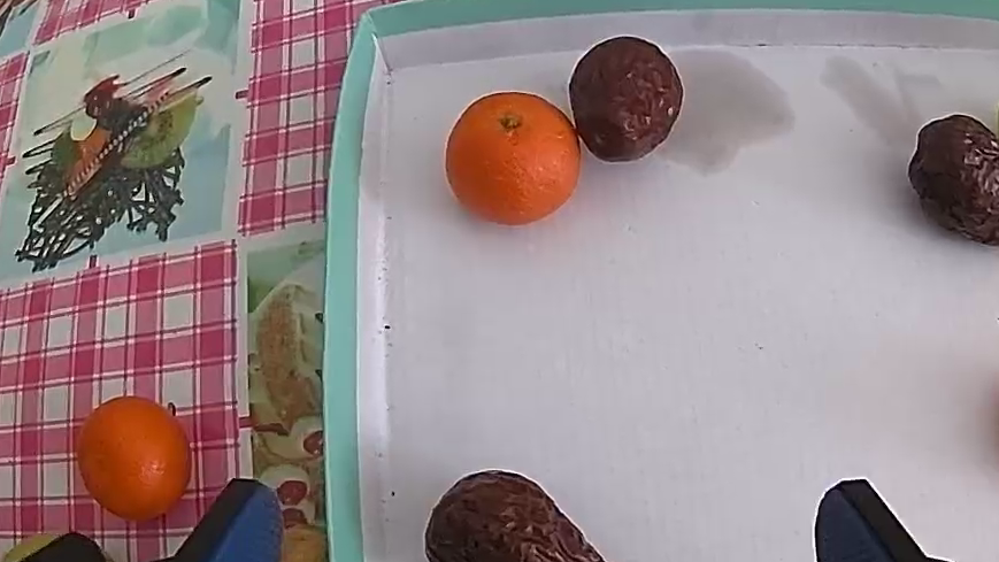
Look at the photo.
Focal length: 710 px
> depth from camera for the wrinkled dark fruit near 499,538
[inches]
5.8 in
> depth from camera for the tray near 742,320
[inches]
7.7 in
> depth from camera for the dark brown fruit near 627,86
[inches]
7.4 in
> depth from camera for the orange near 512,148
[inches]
7.2 in
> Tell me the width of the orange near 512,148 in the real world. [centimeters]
3.7 cm
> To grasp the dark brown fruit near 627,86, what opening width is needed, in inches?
1.3 in
